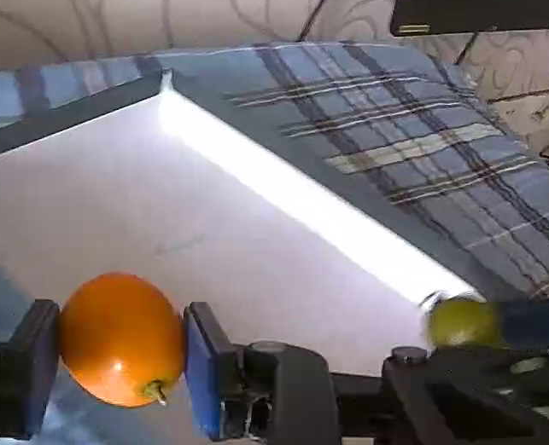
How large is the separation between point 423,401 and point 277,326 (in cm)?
20.9

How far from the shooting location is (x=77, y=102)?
0.336 m

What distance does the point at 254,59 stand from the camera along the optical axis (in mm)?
465

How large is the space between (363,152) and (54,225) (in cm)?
21.2

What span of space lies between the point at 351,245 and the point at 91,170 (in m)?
0.146

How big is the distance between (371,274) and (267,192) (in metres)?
0.076

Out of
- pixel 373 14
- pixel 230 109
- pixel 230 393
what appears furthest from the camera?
pixel 373 14

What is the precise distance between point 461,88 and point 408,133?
0.535 feet

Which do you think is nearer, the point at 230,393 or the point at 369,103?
the point at 230,393

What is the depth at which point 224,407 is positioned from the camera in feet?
0.360

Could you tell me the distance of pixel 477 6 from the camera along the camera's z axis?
2.209 ft

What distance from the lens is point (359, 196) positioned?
0.334 m

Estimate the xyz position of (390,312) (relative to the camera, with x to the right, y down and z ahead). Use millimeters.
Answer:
(59, 45, 317)

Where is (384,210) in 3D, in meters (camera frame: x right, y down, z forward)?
(0.057, -0.005, 0.328)

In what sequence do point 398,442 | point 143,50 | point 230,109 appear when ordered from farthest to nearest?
point 143,50 > point 230,109 > point 398,442

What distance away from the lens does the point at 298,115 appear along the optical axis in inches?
17.32

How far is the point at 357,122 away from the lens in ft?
1.472

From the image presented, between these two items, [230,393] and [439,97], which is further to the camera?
[439,97]

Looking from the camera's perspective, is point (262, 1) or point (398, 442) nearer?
point (398, 442)

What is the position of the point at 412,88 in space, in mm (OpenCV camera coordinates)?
(114, -105, 500)

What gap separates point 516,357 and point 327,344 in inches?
4.78

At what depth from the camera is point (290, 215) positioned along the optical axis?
355 millimetres

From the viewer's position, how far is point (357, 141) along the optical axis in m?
0.431
